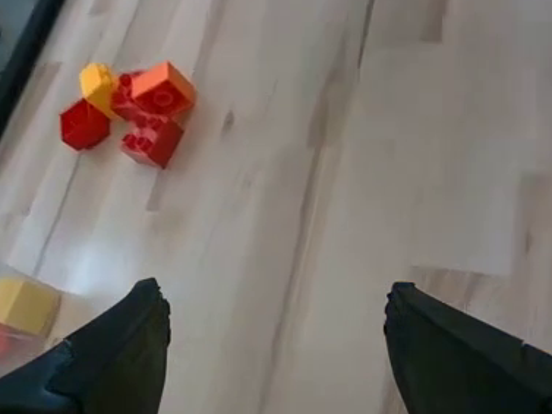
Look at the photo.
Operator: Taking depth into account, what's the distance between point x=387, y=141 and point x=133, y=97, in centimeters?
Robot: 17.6
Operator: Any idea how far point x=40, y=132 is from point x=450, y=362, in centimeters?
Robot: 43.5
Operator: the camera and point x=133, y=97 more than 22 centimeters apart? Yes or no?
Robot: Yes
